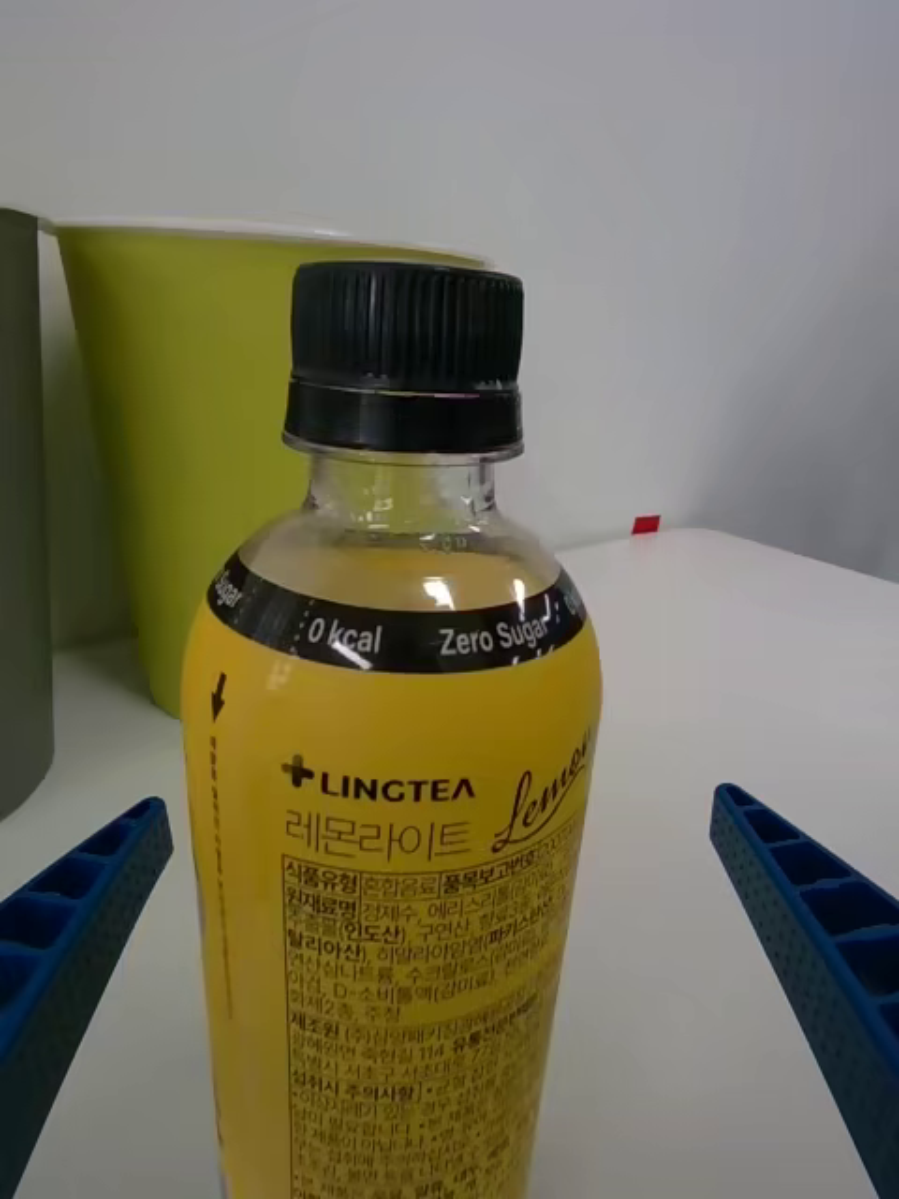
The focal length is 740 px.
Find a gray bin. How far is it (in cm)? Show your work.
Pixel: (27, 684)
Opposite edges: (26, 216), (26, 799)
Span in the image = 799 - 216 = 583 px
Physical span ≈ 22.8 cm
Distance = focal length × physical span / span in the image = 740 × 22.8 / 583 = 28.9 cm
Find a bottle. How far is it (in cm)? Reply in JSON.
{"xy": [392, 735], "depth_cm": 8.6}
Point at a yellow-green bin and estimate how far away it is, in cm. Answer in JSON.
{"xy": [186, 360], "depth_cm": 28.9}
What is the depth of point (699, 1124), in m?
0.196
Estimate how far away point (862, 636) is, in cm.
54.3
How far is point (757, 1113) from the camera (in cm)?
19.9
